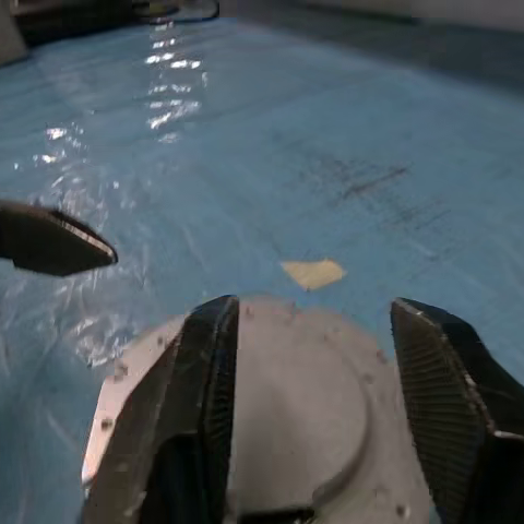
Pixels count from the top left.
Give an estimate of the overall length of the small pale scrap at (311, 275).
Answer:
1.1 inches
the depth at the small pale scrap at (311, 275)?
Answer:
8.9 inches
